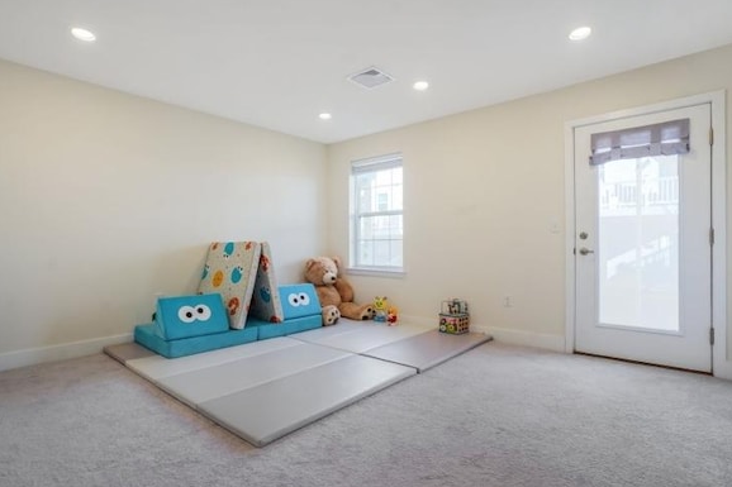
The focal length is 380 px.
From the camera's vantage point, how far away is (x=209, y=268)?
13.3 ft

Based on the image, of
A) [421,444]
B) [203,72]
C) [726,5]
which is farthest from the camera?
[203,72]

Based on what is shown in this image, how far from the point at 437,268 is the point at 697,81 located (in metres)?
2.69

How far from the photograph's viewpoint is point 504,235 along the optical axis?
12.7ft

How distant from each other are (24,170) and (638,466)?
441 centimetres

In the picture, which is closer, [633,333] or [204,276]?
[633,333]

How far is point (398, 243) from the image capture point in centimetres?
490

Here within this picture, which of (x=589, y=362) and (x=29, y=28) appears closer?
(x=29, y=28)

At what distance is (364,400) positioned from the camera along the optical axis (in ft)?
7.85

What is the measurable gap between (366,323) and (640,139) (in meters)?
3.16

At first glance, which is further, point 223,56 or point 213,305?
point 213,305

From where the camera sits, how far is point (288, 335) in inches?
154

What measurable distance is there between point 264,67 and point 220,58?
33 centimetres

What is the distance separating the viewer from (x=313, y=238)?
5324mm

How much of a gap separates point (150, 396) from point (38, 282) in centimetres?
158

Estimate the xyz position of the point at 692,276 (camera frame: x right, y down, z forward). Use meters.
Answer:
(2.44, 0.25, 2.91)

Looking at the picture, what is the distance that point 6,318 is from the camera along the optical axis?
2944mm

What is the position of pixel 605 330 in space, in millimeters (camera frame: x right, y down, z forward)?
(2039, 743, 3289)

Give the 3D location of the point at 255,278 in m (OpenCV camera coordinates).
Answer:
(-1.11, 0.35, 3.81)

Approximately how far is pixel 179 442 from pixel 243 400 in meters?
0.45

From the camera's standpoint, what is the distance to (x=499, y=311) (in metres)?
3.90

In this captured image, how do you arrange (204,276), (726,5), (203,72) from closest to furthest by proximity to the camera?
(726,5) < (203,72) < (204,276)

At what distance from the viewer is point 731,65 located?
2775 mm
